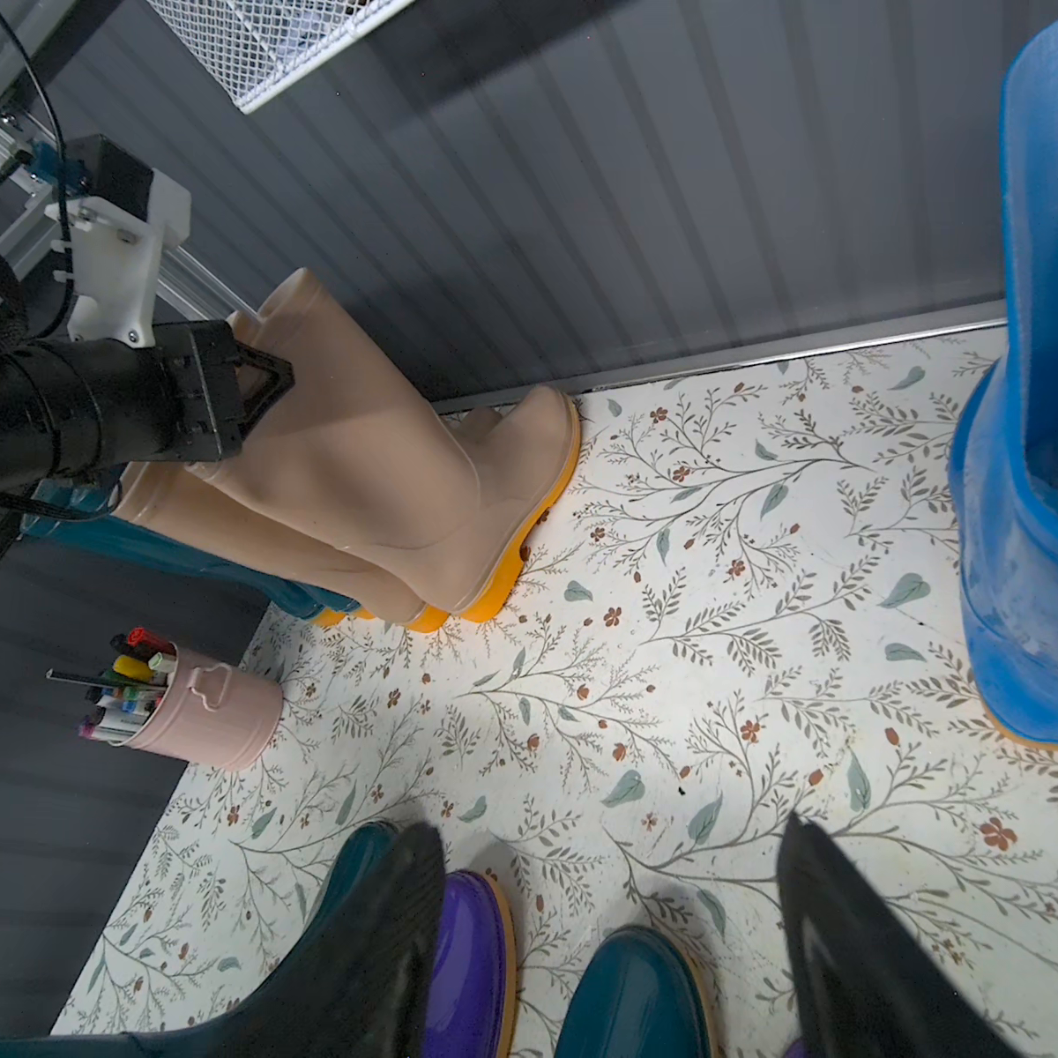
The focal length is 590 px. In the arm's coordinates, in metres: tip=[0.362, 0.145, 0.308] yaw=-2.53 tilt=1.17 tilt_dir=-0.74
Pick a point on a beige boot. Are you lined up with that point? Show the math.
Beige boot: pixel (353, 465)
Going straight down, the gripper lands at: (883, 962)
Offset right in the image ~ -0.252 m
Offset up in the image ~ 0.256 m
Image right, in the arm's axes = (cos(yaw), sin(yaw)) = (cos(-2.53), sin(-2.53)) = (-0.819, -0.574)
Image up, in the arm's axes = (-sin(yaw), cos(yaw)) = (0.574, -0.819)
Move = offset right * image right + offset up * image up = -0.252 * (-0.819, -0.574) + 0.256 * (0.574, -0.819) = (0.353, -0.065) m
Target = tip + move = (0.362, 0.145) + (0.353, -0.065) = (0.715, 0.080) m
Length of the move = sqrt(0.353**2 + (-0.065)**2) = 0.359 m
Lined up (within 0.02 m)? 0.359 >= 0.02, so no
